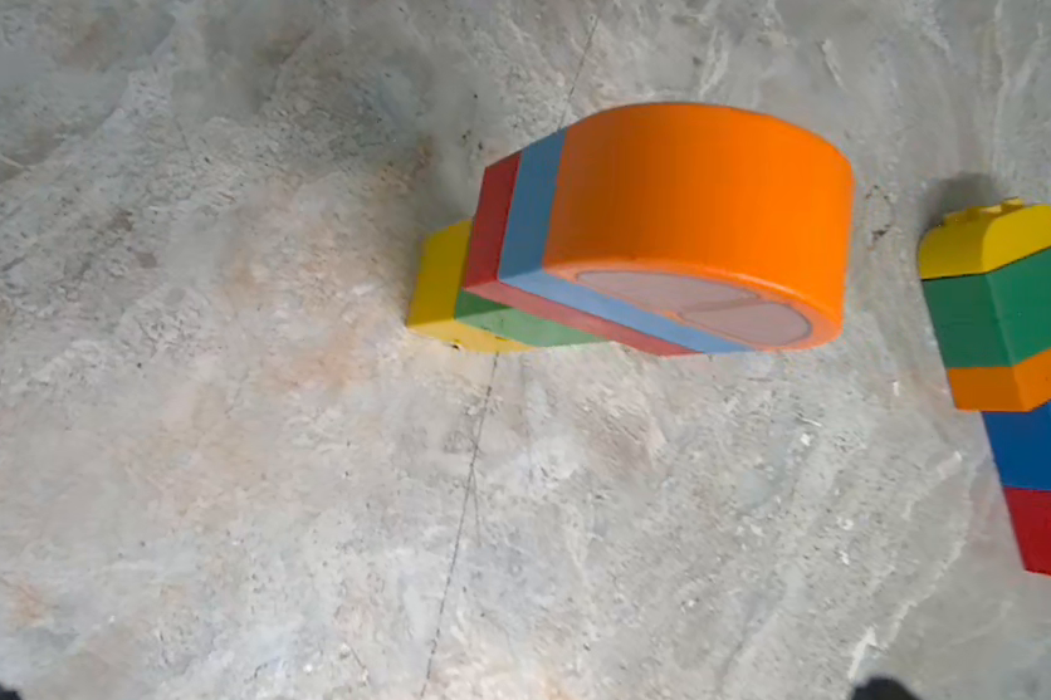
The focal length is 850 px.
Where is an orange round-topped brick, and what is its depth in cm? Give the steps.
Pixel: (704, 197)
Endpoints: (555, 196), (849, 245)
Apparent size = √((849 − 555)² + (245 − 196)²) = 298 px
Physical size ≈ 5.7 cm
Depth = focal length × physical size ÷ apparent size = 850 × 5.7 ÷ 298 = 16.3 cm
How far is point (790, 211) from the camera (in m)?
0.16
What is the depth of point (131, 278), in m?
0.26
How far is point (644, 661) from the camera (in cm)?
30.7
